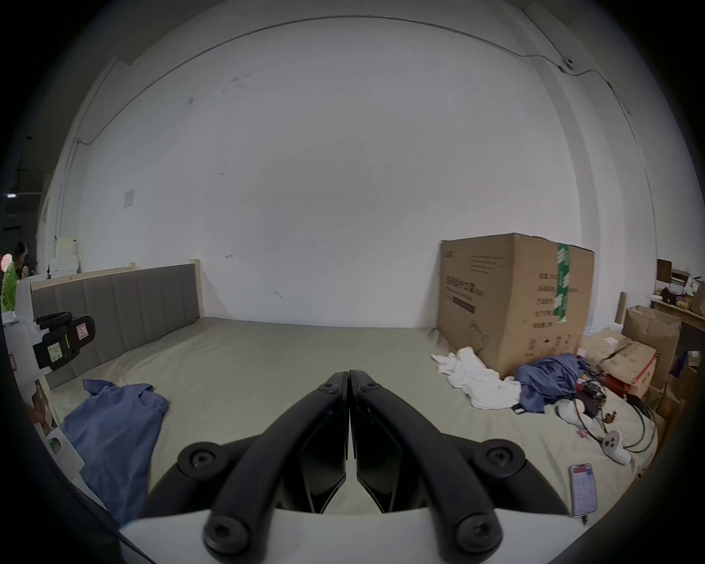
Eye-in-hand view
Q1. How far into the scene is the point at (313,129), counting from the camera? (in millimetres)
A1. Maybe 1014 mm.

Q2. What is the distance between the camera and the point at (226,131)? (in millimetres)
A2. Looks like 1020 mm.

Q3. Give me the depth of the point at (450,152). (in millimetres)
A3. I'd estimate 998 mm.

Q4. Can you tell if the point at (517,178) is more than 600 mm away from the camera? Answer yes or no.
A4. Yes

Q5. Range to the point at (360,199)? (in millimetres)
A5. Its depth is about 1072 mm.

